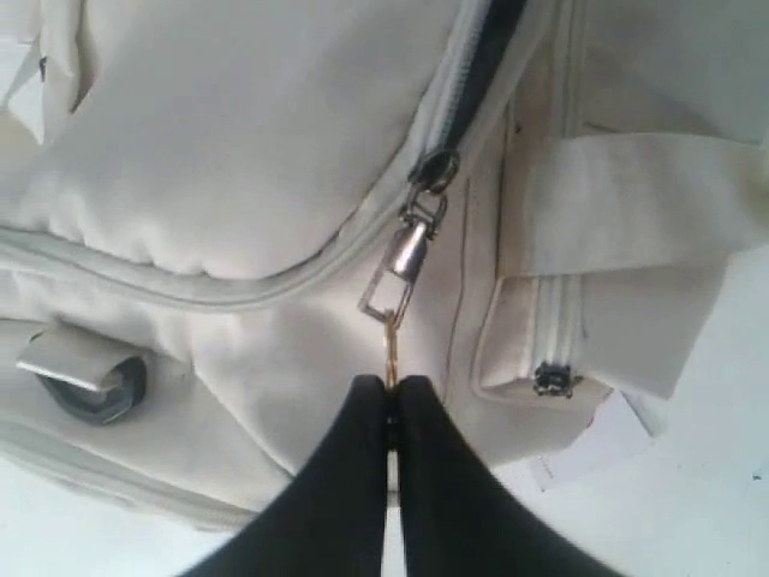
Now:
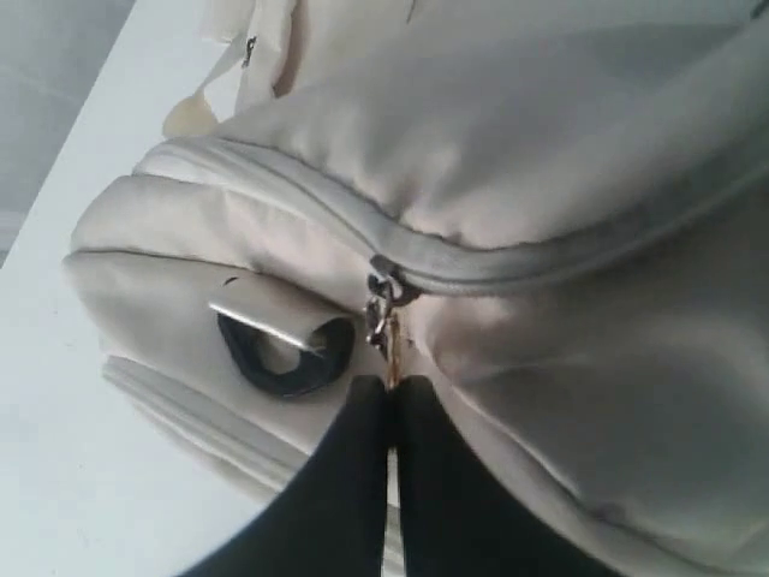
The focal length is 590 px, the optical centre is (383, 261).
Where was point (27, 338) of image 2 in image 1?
out of view
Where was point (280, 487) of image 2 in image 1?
[112, 492]
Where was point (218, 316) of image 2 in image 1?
[35, 364]
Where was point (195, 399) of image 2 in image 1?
[29, 435]
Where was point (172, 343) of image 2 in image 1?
[0, 390]
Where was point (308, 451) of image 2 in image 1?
[124, 464]
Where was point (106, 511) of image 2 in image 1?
out of view
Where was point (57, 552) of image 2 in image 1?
out of view
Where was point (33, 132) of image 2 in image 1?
out of view
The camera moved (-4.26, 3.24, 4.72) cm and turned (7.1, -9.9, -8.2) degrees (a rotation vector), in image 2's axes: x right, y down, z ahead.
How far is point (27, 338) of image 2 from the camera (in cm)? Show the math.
Match in image 1: out of view, so can't triangulate
Depth by eye ≈ 59.0 cm
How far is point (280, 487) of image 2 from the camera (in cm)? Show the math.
Match in image 1: (112, 492)
Lens distortion: small
Without the rotation = (112, 492) rotated by (-7.1, 9.9, 8.2) degrees = (183, 527)
Parallax in x = 183 - 280 = -97 px
Pixels from centre = 183 - 383 = -200 px
Depth = (focal length · move right - pixels from centre · move ahead) / parallax = (590 · (-4.26) - (-200) · 4.72) / (-97) = (-2513.4 - (-944)) / (-97) = -1569.4 / (-97) = 16.2 cm
